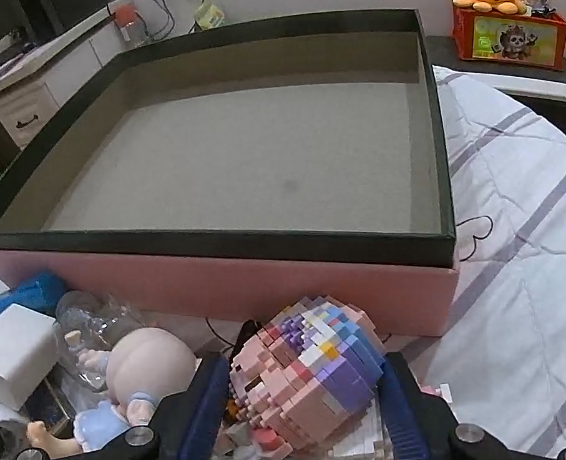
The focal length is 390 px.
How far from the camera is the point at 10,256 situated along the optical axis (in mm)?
186

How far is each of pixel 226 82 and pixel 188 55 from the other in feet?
0.148

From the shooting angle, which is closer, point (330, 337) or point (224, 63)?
point (330, 337)

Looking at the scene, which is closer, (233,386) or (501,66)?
(233,386)

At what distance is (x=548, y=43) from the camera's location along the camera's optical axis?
31.31 inches

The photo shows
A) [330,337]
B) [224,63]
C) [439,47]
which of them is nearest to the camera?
[330,337]

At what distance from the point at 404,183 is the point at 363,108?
0.084m

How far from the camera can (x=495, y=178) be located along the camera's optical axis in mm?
192

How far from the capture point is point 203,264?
0.142 meters

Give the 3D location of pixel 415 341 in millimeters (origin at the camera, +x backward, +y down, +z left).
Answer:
(-144, 44, -53)

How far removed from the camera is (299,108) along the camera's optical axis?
0.906 ft

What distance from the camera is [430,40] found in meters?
1.054

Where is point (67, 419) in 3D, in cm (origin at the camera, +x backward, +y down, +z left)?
(-14.4, 8.6, 10.3)

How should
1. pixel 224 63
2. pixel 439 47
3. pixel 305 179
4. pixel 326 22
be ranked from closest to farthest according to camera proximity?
pixel 305 179 → pixel 326 22 → pixel 224 63 → pixel 439 47

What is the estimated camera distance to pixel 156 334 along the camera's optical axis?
0.465ft

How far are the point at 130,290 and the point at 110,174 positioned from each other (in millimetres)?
143

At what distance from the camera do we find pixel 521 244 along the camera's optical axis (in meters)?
0.160

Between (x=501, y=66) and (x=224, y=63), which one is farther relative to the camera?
(x=501, y=66)

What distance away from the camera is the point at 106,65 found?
0.317 metres

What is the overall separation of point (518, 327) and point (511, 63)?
3.522ft

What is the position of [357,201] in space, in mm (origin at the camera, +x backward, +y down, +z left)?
(-200, -15, -39)

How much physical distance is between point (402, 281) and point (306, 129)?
0.159 m

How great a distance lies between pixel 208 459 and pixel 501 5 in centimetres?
112.1
